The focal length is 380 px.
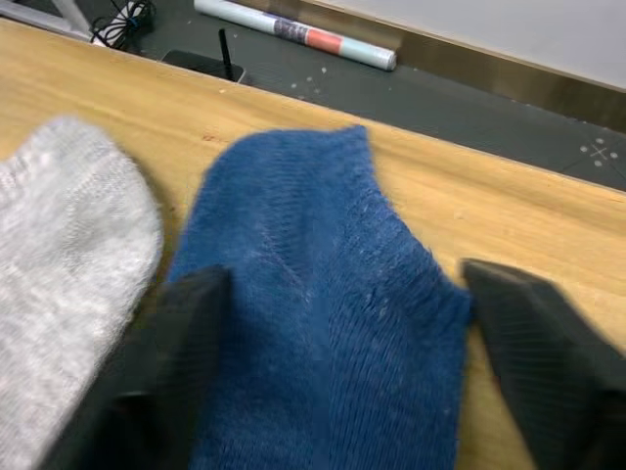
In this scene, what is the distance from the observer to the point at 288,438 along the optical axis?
0.285 feet

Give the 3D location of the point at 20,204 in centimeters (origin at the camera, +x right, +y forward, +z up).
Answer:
(-9.5, 12.2, 0.9)

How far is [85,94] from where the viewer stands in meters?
0.149

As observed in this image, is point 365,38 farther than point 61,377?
Yes

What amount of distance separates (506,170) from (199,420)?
0.360 feet

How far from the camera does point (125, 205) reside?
0.382 ft

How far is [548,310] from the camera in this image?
0.071 meters

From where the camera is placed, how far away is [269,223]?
0.111m

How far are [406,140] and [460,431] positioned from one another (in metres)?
0.085

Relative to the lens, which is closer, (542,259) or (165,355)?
(165,355)

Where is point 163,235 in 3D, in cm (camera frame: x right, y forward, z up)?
(-4.5, 11.6, -0.1)

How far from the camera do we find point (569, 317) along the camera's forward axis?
2.73 inches

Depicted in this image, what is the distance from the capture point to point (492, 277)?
9.1 centimetres

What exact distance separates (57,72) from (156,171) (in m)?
0.074

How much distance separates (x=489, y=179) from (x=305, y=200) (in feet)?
0.188

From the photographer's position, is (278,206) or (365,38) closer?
(278,206)

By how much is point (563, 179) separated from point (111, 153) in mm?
144

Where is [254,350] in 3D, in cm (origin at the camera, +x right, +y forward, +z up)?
(-1.4, 9.6, -3.0)

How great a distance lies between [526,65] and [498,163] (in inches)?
34.54

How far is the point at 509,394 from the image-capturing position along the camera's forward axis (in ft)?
0.255

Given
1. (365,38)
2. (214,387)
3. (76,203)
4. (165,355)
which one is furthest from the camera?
(365,38)

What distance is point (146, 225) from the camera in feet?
0.369

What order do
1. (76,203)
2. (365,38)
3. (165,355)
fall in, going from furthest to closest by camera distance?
(365,38) → (76,203) → (165,355)
